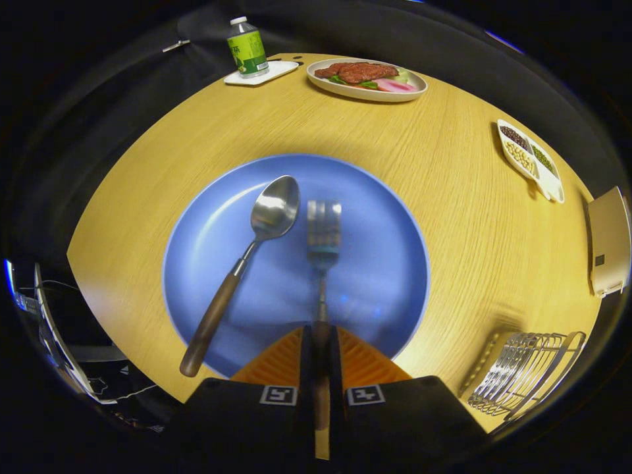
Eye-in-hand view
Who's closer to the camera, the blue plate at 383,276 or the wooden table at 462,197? blue plate
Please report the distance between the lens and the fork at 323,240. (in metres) 0.159
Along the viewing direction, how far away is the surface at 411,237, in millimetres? 146
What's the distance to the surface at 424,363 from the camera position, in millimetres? 129
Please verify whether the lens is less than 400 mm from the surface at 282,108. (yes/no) Yes
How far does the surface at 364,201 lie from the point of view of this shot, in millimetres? 171
